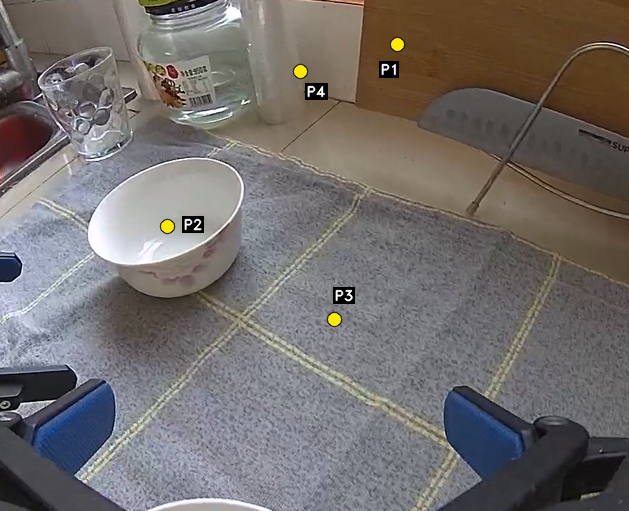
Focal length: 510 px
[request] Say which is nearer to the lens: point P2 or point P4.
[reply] point P2
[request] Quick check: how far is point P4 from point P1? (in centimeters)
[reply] roughly 14.0 cm
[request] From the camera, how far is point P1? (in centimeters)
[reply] roughly 35.1 cm
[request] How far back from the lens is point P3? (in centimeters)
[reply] roughly 31.6 cm
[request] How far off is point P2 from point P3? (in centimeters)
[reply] roughly 14.9 cm
